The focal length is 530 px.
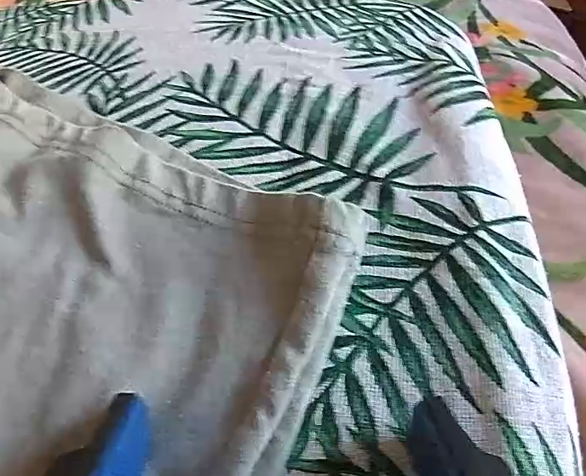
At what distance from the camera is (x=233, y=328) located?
0.122 m

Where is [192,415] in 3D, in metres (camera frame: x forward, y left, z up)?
(0.109, 0.022, -0.038)

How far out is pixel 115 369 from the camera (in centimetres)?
11.5

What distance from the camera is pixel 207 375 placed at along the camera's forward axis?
0.115 metres

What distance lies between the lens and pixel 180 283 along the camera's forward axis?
0.423 feet

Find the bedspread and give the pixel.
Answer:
(412, 204)

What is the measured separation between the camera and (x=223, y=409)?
11.0cm

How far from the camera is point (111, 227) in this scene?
13.7 cm

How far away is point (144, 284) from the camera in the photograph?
12.8cm

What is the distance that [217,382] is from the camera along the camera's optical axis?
0.373 feet

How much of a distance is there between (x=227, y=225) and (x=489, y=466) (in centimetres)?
8.8

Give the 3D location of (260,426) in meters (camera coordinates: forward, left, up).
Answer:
(0.106, 0.007, -0.039)
